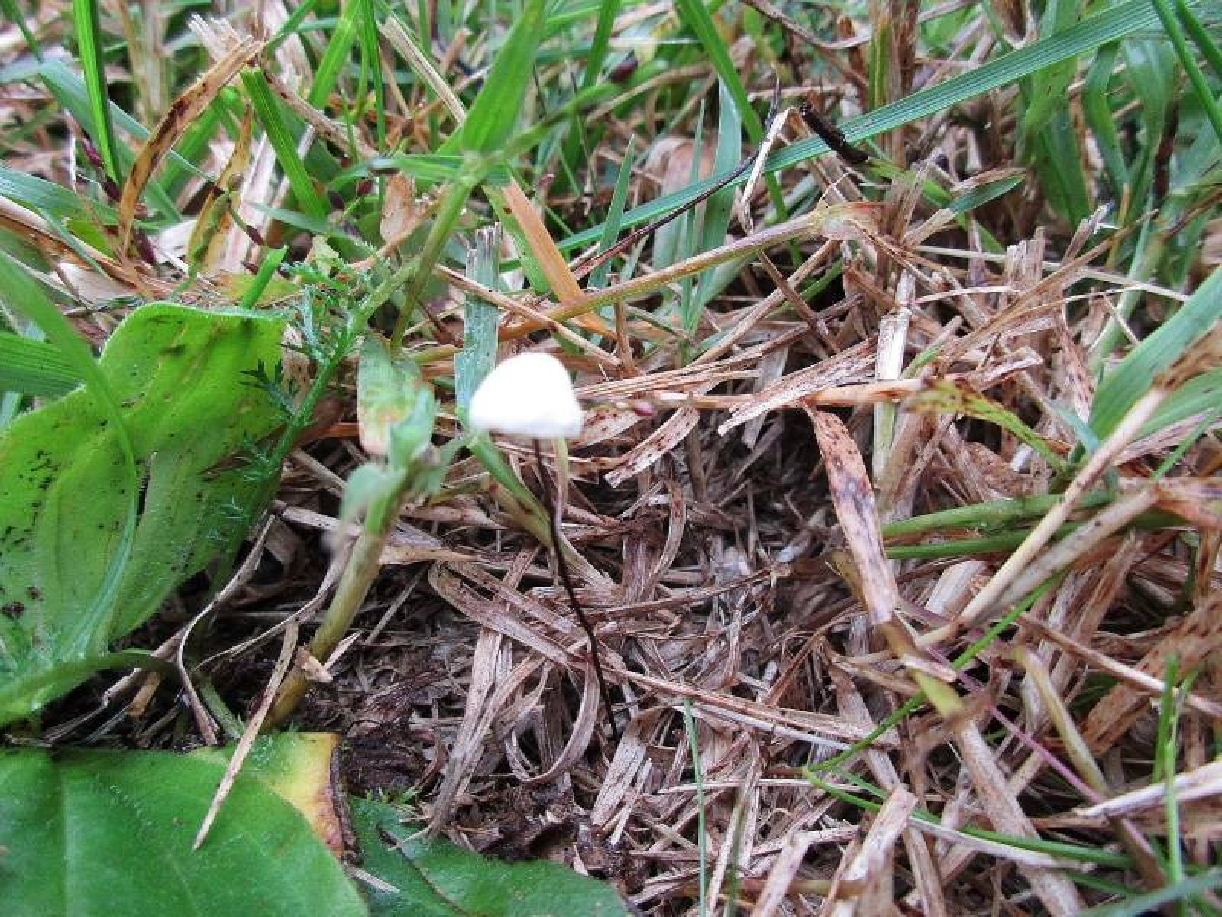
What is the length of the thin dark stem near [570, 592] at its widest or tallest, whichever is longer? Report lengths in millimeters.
about 29 mm
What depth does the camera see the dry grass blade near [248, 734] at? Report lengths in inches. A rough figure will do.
about 5 in
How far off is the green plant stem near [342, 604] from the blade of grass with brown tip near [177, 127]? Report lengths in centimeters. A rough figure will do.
about 5 cm
